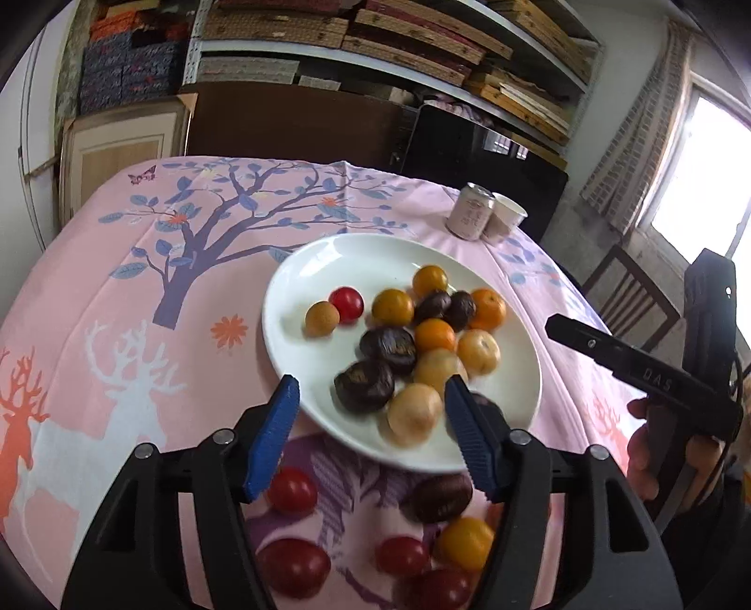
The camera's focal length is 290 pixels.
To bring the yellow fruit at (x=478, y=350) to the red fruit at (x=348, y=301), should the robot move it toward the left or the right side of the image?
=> Left.
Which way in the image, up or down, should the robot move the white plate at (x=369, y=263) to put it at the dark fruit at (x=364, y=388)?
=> Down.
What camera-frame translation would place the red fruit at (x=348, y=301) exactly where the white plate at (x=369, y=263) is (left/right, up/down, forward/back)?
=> Right: 17mm, then up: 44mm, then forward: 71mm.
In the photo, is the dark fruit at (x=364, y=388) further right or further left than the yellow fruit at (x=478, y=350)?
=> Left.
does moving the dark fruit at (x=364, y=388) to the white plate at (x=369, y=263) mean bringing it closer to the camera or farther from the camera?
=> Farther.
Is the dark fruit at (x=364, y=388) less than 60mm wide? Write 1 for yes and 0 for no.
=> 1
